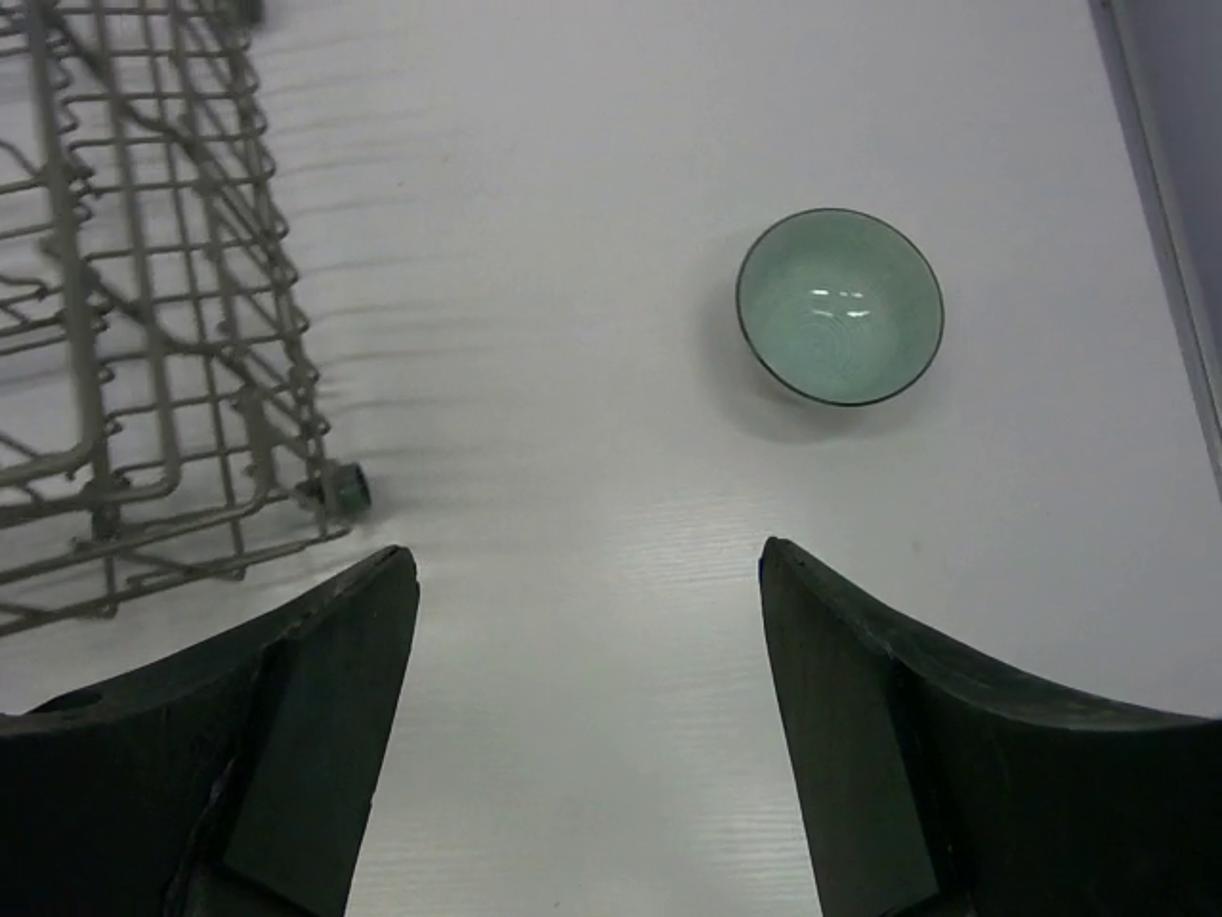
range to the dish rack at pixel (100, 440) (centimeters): 17.3
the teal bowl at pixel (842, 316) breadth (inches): 4.4
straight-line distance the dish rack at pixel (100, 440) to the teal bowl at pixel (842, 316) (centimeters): 37.5
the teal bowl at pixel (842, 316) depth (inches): 17.3
